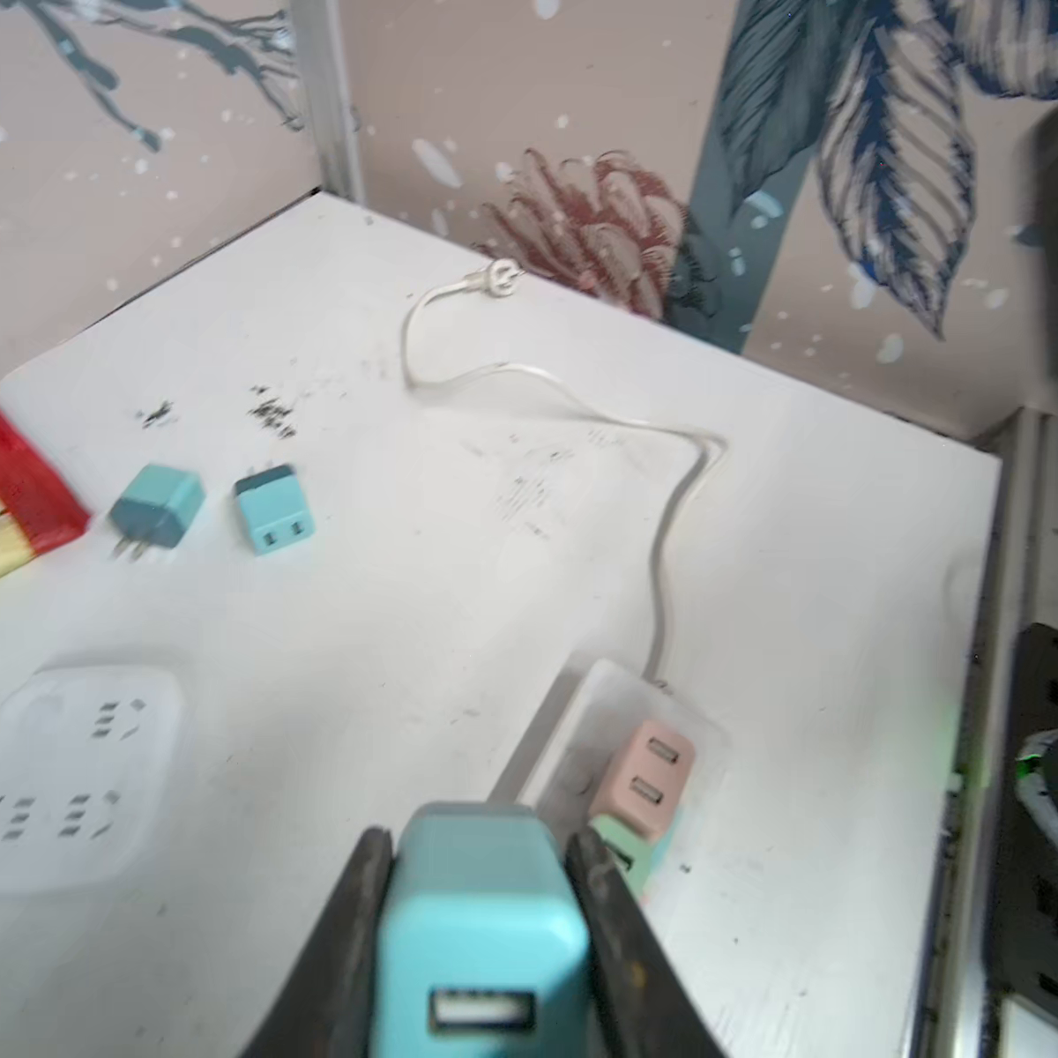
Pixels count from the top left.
**What's smaller in real life, the pink socket @ column 642, row 787 or the white power strip @ column 48, row 821? Return JSON.**
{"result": "pink socket"}

**In relation to the teal plug @ column 483, row 938, is the white power strip @ column 48, row 821 right or left in the image? Return JSON.**
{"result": "left"}

**Which way, left or right, should the pink socket @ column 642, row 787 be dragged across the image to reach the white power strip @ column 48, row 821? Return JSON.**
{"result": "left"}

**How does the pink socket @ column 642, row 787 compare with the teal plug @ column 483, row 938 in distance from the camera? Answer farther or closer. Return JSON.**
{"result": "farther"}

**Thinking about the white power strip @ column 48, row 821, would the teal plug @ column 483, row 938 need to go farther away from the camera or closer to the camera to end up in the same spot? Return JSON.**
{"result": "farther"}

